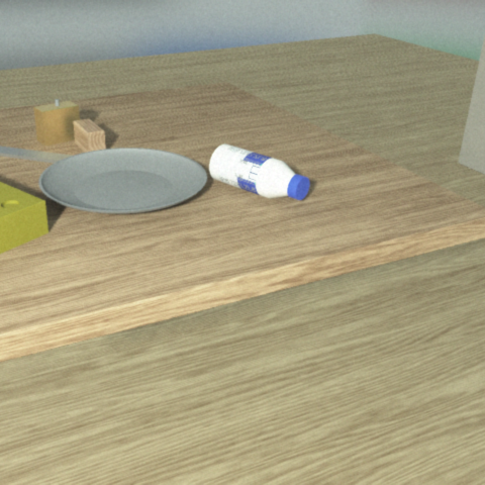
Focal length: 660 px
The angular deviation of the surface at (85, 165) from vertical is 70 deg.
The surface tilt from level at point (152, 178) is 1 deg.
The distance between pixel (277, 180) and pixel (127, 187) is 20 cm.
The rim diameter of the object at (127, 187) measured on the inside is 21 cm.
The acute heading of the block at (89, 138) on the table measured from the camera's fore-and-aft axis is 32 deg.
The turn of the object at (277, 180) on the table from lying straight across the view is 39 deg.
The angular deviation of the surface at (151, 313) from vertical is 0 deg.
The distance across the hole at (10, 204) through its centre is 2 cm.
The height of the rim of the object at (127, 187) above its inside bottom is 2 cm.
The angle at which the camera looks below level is 28 deg.
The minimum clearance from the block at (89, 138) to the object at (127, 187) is 3 cm.
